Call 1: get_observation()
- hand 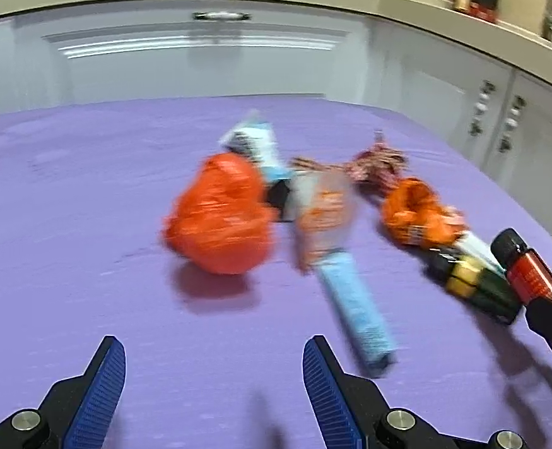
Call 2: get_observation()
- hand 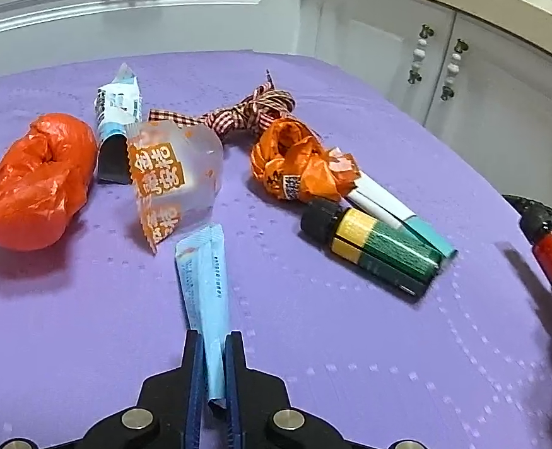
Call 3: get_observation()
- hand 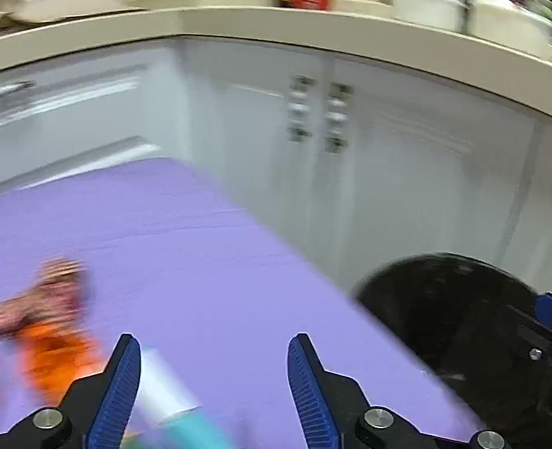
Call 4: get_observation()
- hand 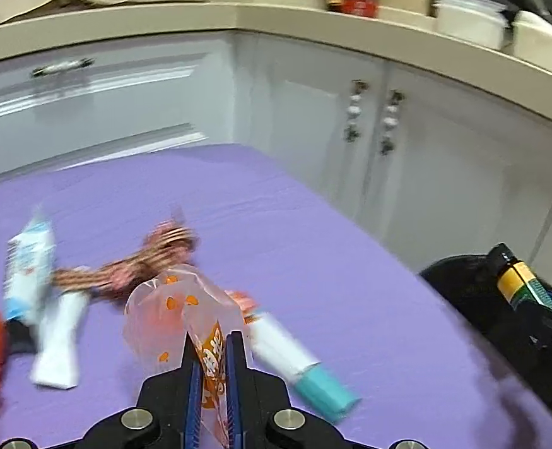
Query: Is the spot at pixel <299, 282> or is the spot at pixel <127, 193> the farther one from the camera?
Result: The spot at pixel <127, 193>
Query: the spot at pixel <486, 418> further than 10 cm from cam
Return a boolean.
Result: True
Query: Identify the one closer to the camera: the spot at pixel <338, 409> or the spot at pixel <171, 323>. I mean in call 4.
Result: The spot at pixel <171, 323>
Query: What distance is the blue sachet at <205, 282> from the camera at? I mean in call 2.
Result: 14.4 cm
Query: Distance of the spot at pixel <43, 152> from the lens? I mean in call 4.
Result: 65.2 cm
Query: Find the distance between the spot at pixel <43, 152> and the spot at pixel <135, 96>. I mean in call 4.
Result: 22.3 cm
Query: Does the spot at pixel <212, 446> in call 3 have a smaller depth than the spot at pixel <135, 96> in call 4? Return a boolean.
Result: True
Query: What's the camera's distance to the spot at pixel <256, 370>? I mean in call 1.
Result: 16.6 cm
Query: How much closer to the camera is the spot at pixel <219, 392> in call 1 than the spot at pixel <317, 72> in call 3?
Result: 46.6 cm
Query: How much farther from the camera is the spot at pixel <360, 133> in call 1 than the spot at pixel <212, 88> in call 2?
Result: 8.6 cm
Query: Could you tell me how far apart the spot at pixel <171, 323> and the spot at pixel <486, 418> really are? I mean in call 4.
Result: 19.6 cm
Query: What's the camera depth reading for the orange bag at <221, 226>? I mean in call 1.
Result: 17.4 cm
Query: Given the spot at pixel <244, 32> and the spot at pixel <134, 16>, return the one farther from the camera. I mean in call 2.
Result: The spot at pixel <244, 32>
